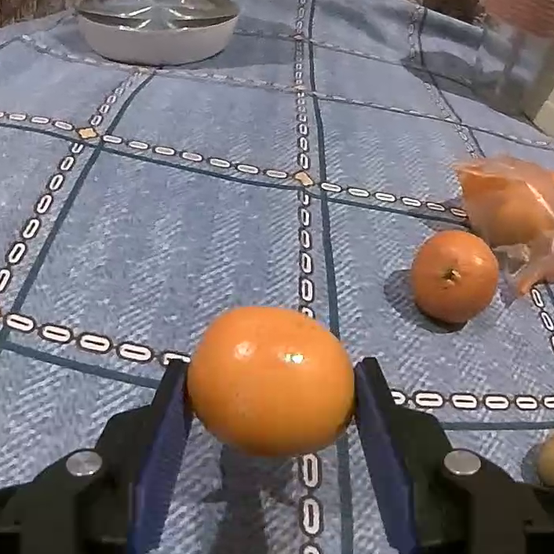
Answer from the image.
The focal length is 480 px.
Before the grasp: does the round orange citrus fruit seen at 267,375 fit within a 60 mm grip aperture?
yes
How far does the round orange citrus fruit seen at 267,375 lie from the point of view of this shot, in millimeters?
around 102 mm
